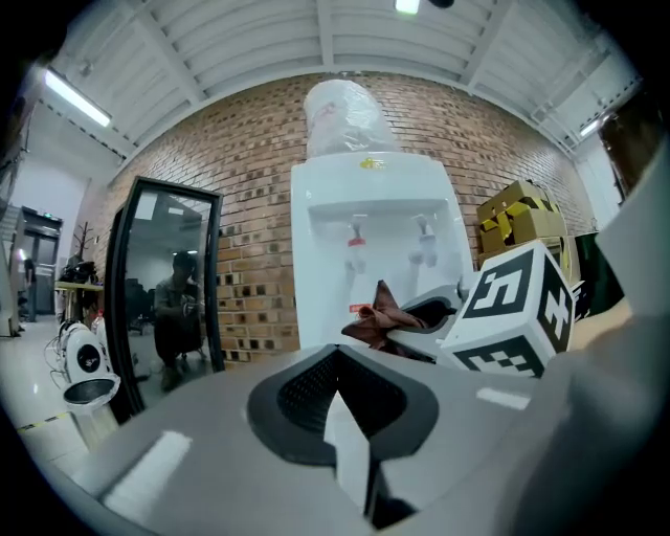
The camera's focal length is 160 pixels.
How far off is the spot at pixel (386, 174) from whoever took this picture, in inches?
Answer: 9
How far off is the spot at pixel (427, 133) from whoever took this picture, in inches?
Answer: 29
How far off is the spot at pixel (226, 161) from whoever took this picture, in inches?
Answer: 29
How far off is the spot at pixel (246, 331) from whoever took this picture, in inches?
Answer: 25
